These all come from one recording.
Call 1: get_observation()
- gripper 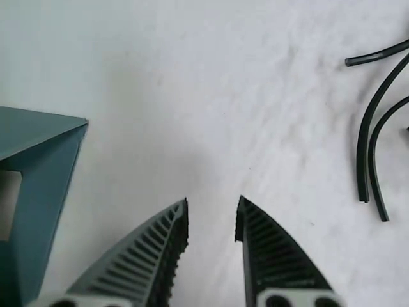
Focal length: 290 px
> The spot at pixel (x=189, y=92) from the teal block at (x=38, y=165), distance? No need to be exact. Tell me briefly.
Just about 0.13 m.
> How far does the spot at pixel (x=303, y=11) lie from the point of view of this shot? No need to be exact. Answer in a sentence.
The spot at pixel (x=303, y=11) sits about 0.20 m away.
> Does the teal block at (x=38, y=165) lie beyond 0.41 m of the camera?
nope
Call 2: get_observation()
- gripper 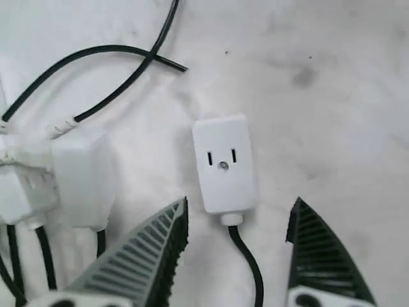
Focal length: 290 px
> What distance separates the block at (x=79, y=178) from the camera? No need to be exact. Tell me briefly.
0.14 m from the camera.
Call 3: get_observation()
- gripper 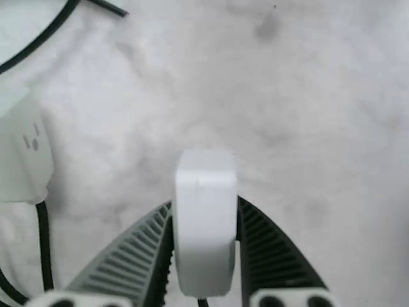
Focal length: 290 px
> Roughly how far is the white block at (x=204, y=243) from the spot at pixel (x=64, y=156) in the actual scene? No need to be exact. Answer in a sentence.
I get 0.09 m.
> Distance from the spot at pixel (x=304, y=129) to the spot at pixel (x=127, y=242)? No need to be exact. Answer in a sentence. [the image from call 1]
It's about 0.13 m.
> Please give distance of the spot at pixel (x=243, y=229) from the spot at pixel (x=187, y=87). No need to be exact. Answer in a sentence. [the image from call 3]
The distance is about 0.07 m.
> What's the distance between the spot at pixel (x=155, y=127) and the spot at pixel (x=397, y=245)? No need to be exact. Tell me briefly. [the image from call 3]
Approximately 0.14 m.
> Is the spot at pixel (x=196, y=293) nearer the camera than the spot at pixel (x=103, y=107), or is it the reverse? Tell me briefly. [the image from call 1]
Going with the spot at pixel (x=196, y=293).
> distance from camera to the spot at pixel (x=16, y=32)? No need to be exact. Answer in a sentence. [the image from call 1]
The spot at pixel (x=16, y=32) sits about 0.25 m away.
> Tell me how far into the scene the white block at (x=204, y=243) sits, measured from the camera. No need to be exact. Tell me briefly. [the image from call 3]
Maybe 0.11 m.
